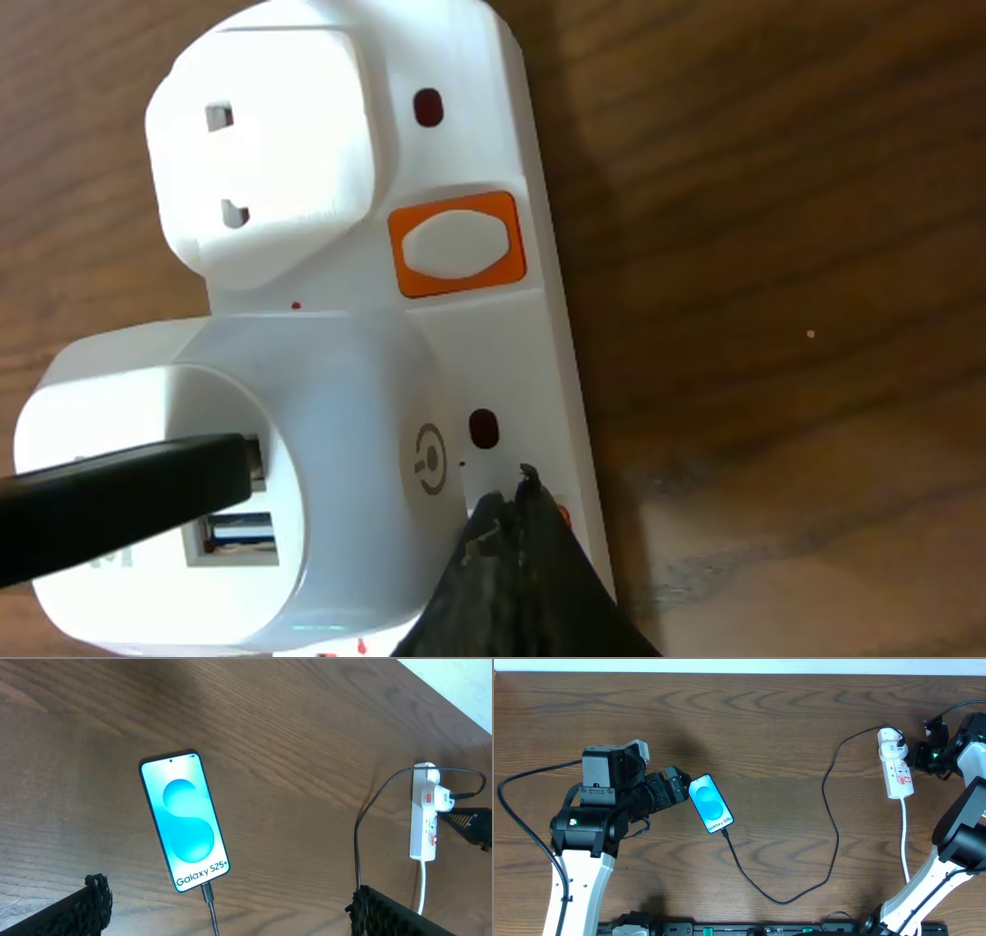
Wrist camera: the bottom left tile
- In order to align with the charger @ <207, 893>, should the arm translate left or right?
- Going by the photo, left.
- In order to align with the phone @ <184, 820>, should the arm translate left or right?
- Going by the photo, left.
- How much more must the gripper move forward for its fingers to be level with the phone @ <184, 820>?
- 20.5 centimetres forward.
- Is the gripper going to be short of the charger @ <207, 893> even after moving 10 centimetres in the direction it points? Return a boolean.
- True
